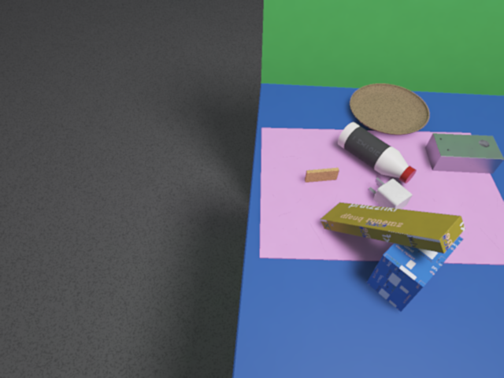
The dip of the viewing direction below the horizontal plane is 52°.
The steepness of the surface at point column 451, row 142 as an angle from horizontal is 0°.
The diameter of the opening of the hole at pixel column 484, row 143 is 1.9 cm.
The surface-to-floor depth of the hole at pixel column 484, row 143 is 0.9 cm.
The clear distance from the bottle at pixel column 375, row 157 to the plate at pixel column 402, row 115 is 3.8 cm.
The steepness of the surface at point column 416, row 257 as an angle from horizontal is 0°.
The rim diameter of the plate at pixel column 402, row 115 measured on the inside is 15.9 cm.
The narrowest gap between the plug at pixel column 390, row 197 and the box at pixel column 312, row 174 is 5.6 cm.
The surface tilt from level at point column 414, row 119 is 3°.
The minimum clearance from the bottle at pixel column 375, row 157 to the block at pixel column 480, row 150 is 5.4 cm.
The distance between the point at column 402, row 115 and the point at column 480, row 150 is 17.1 cm.
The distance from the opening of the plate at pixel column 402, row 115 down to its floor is 1.0 cm.
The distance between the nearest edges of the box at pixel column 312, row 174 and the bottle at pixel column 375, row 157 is 5.5 cm.
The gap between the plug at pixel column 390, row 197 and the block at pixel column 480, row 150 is 10.1 cm.
